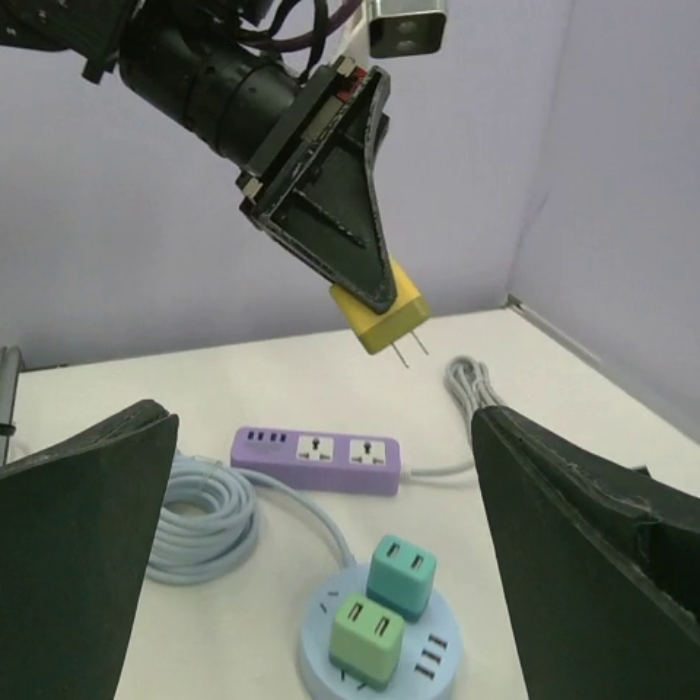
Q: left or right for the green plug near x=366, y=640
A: Right.
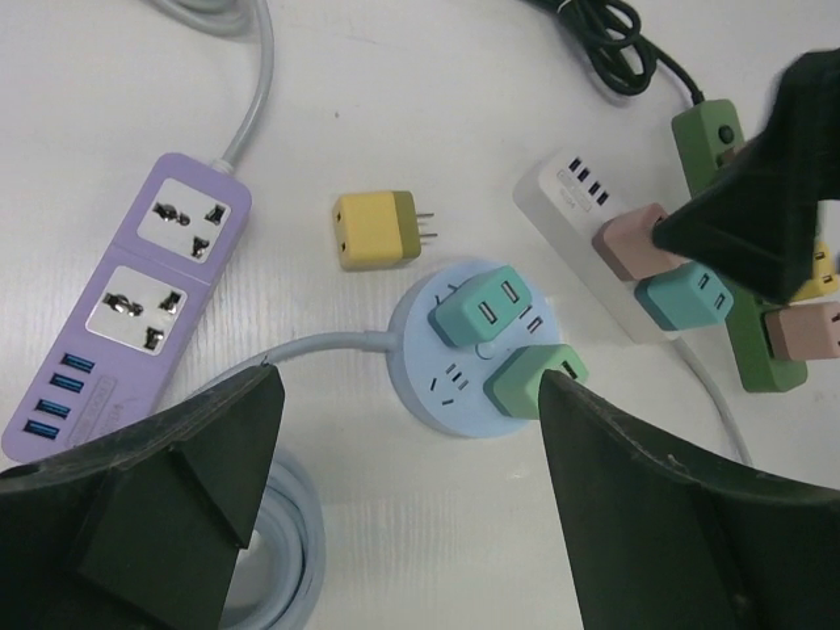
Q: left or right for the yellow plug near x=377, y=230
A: Left.
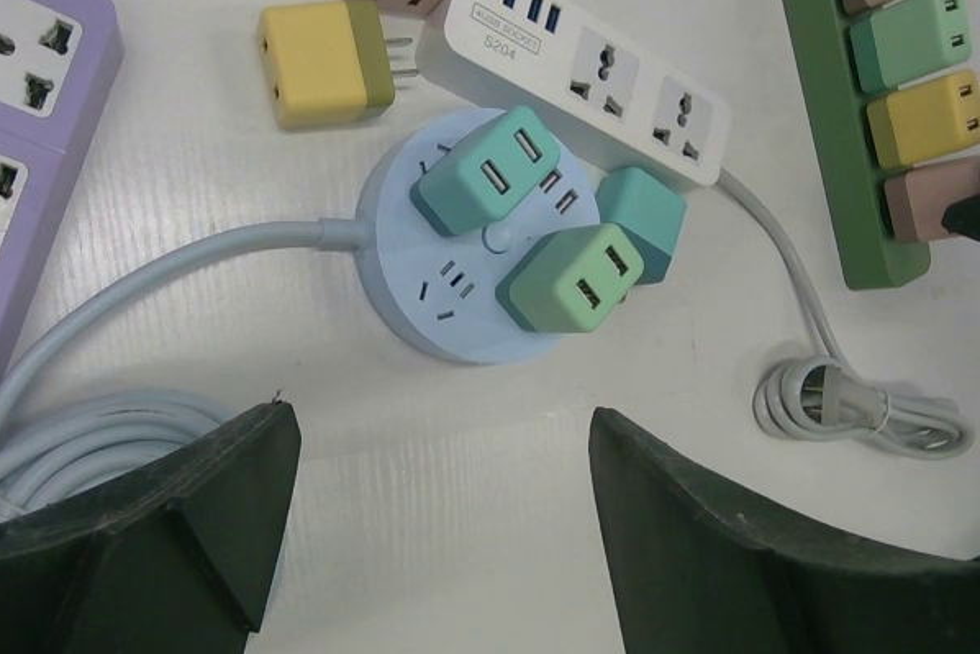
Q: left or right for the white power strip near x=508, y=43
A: Right.
